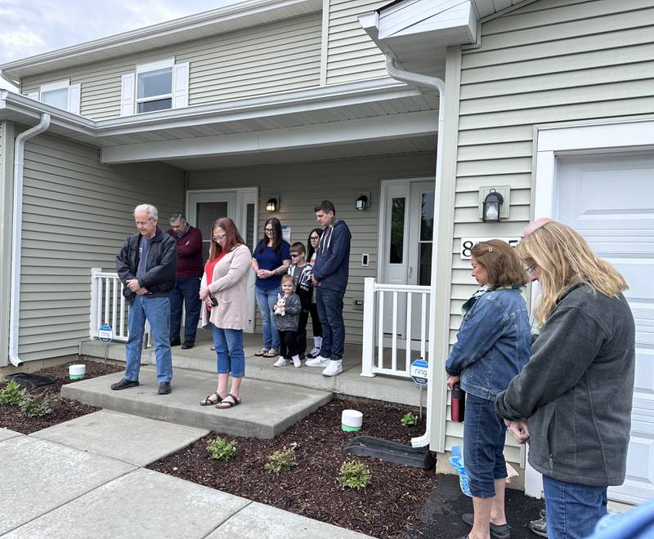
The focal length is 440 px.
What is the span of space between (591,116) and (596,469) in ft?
6.89

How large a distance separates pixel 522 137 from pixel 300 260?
263cm

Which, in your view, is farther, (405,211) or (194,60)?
(194,60)

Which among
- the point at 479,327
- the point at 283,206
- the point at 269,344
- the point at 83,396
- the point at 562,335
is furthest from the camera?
the point at 283,206

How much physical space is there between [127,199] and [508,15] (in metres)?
5.25

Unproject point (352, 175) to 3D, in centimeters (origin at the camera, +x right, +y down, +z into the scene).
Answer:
(35, -127, 592)

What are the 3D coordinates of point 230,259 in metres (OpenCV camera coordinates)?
(-0.77, -0.08, 3.48)

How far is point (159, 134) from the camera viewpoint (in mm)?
5172

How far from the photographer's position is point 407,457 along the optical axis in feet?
9.75

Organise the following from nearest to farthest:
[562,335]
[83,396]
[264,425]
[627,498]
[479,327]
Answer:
[562,335] < [479,327] < [627,498] < [264,425] < [83,396]

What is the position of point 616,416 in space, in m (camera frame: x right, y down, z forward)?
(0.88, 0.45, 1.32)

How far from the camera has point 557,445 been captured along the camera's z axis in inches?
52.9

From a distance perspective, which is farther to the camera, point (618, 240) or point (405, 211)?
point (405, 211)

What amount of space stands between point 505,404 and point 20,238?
5355 mm

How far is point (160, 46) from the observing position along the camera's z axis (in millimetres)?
7512

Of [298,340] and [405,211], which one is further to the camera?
[405,211]

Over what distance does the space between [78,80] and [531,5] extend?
851 centimetres

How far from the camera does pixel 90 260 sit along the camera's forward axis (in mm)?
5727

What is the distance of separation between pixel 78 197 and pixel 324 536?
16.8ft

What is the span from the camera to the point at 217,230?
353cm

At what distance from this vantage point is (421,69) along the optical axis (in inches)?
127

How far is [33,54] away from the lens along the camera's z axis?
27.4 feet

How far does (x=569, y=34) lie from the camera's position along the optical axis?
2.63 metres
